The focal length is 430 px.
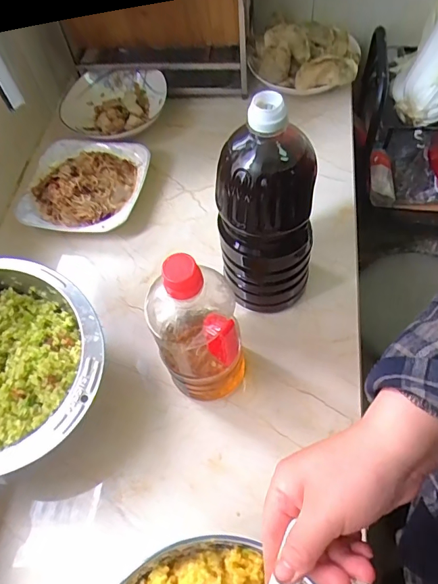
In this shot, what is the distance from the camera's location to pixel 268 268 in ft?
1.620

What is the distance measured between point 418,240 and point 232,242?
0.809 meters

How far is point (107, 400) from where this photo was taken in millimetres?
545

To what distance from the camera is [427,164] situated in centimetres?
101.7

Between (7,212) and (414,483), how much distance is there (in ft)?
2.350

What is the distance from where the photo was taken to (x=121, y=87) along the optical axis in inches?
33.33

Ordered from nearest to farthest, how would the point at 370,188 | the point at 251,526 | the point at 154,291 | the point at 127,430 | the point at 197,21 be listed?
the point at 154,291, the point at 251,526, the point at 127,430, the point at 197,21, the point at 370,188

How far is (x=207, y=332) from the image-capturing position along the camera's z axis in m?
0.403

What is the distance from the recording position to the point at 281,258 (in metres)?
0.478

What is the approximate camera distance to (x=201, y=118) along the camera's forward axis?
85.6 cm

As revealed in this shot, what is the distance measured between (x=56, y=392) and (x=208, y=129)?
0.595 meters

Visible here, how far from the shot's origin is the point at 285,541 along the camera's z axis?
27.8 cm

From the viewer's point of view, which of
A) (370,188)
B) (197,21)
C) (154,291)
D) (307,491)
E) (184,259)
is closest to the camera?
(307,491)

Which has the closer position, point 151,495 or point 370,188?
point 151,495

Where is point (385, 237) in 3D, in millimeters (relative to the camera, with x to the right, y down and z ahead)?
(408, -133, 1062)

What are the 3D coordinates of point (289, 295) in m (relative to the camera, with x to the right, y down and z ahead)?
(0.093, 0.005, 0.571)

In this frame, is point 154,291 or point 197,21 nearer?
point 154,291

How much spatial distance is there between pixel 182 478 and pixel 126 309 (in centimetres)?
24.4

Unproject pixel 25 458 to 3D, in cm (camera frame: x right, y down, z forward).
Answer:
(-18.8, 16.1, 42.0)

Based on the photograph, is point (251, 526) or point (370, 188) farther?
point (370, 188)

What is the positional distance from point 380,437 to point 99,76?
840mm

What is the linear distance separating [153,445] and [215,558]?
0.147 meters

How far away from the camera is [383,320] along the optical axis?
89.6 centimetres
